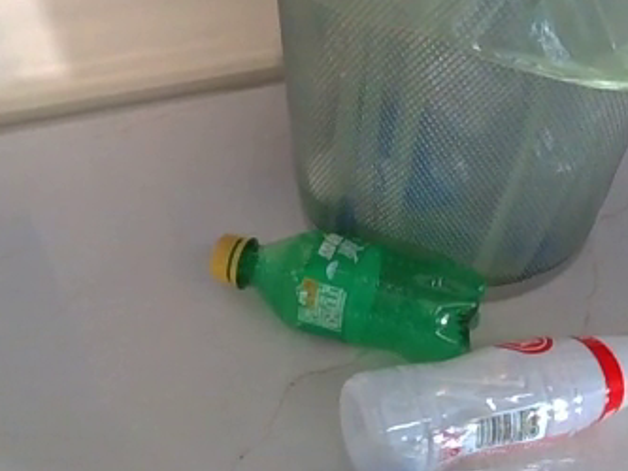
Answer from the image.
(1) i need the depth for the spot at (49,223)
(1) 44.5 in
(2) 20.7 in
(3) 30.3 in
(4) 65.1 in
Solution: (2)
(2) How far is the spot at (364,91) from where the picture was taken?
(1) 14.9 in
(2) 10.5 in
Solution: (1)
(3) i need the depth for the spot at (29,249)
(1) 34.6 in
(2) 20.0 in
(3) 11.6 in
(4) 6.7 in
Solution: (2)
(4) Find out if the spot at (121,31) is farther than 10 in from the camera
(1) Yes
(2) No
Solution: (1)
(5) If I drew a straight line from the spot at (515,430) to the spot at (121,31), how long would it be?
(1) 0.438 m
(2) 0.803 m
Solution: (1)
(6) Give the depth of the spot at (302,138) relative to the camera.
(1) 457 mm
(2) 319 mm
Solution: (1)
